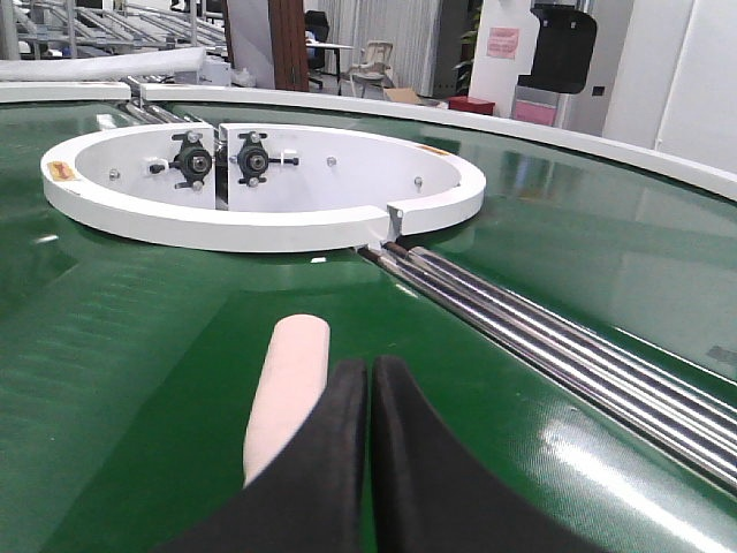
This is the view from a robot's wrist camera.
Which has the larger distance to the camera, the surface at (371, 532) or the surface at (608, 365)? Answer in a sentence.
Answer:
The more distant is the surface at (608, 365).
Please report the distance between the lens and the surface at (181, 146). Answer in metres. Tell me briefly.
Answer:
1.026 m, roughly.
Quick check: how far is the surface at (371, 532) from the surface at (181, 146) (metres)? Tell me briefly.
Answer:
Approximately 0.870 m.
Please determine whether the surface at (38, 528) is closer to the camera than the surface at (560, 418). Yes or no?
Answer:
yes
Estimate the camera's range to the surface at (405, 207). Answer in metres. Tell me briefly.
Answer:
0.703 m from the camera.
